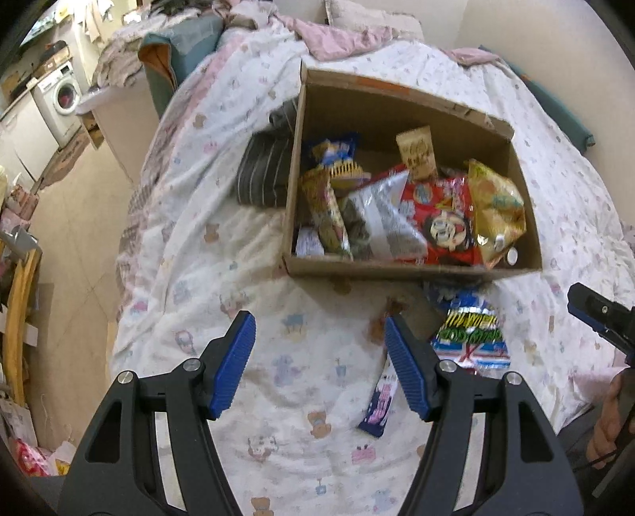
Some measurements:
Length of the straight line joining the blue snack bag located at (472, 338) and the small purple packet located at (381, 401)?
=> The distance is about 10.0 cm.
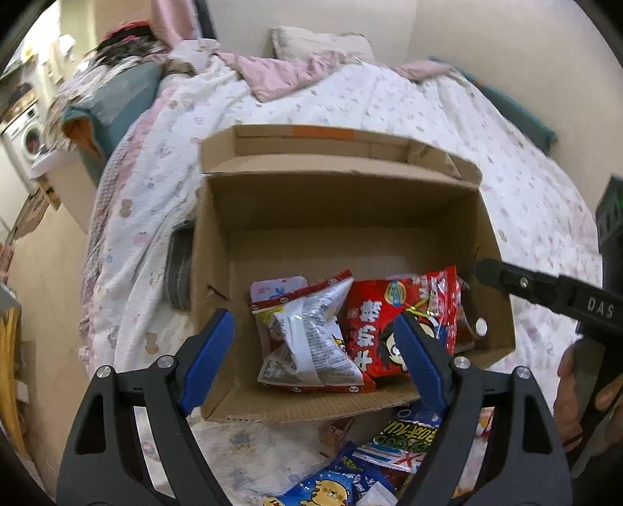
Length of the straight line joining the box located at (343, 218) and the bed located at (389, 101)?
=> The distance is about 56.2 cm.
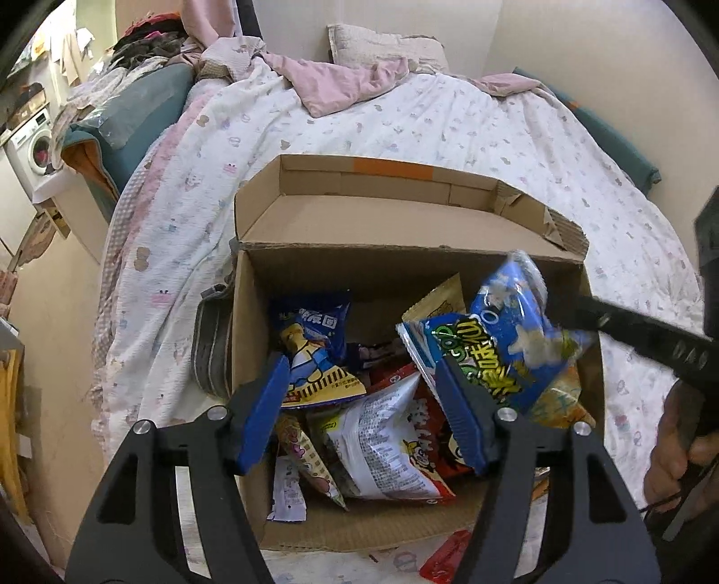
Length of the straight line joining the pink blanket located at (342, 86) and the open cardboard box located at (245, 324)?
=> The distance is about 70.0 cm.
